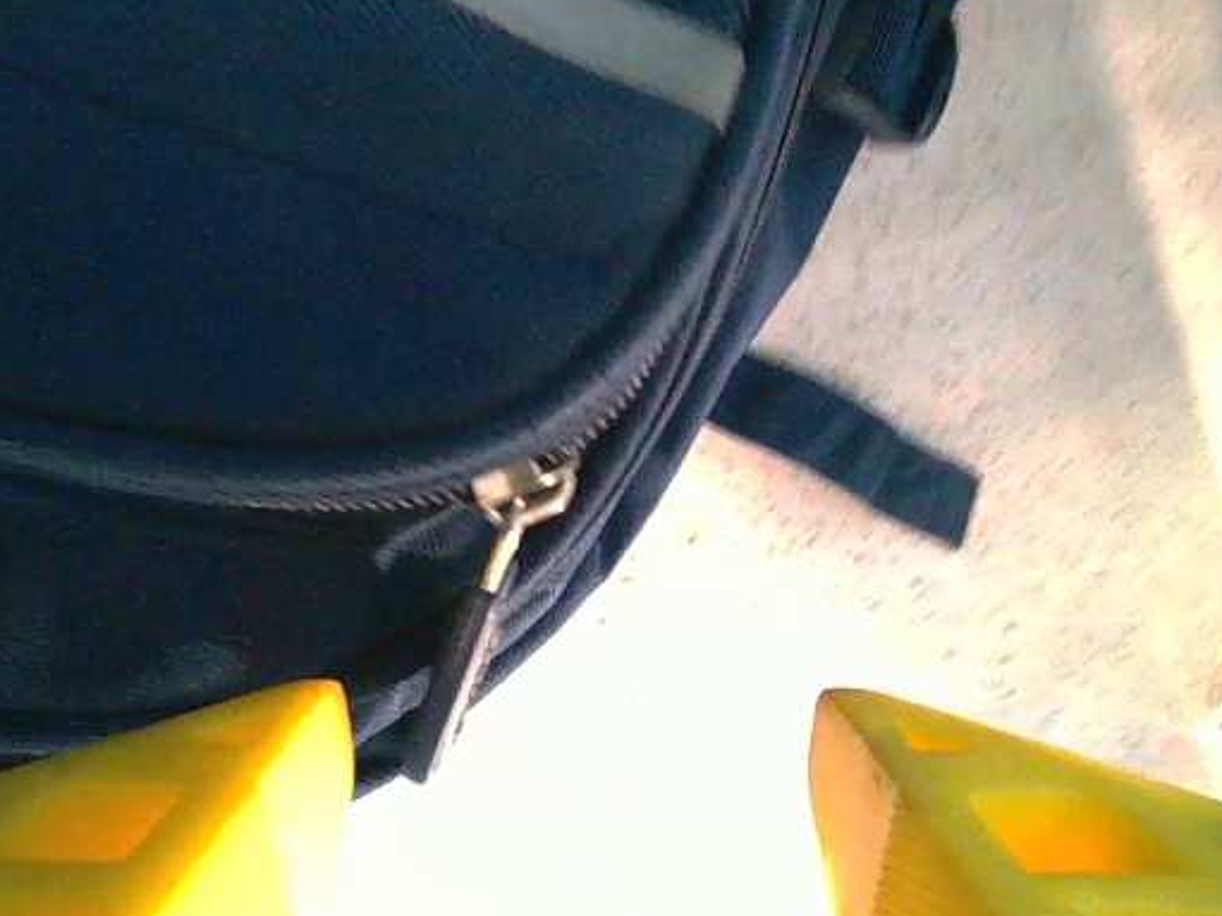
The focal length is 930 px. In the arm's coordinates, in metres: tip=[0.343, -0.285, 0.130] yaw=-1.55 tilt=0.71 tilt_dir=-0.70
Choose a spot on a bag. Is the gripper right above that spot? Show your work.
Bag: pixel (233, 182)
Where the gripper would land: (491, 685)
Error right in the picture ≈ -0.032 m
Error up in the picture ≈ 0.056 m
Picture right, in the arm's axes = (cos(yaw), sin(yaw)) = (cos(-1.55), sin(-1.55)) = (0.021, -1.000)
Picture up, in the arm's axes = (-sin(yaw), cos(yaw)) = (1.000, 0.021)
Move = error right × picture right + error up × picture up = -0.032 × (0.021, -1.000) + 0.056 × (1.000, 0.021) = (0.055, 0.033) m
Goal = tip + move = (0.343, -0.285) + (0.055, 0.033) = (0.398, -0.252) m
Distance to move = √(0.055² + 0.033²) = 0.064 m
Lined up (within 0.02 m)? 0.064 ≥ 0.02, so no
